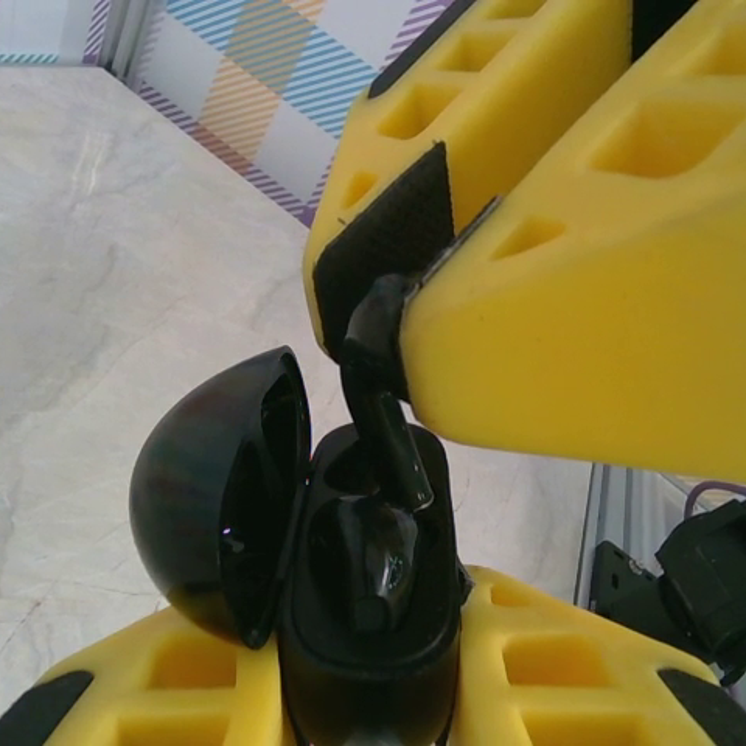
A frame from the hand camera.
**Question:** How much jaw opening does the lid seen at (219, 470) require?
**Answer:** 2 centimetres

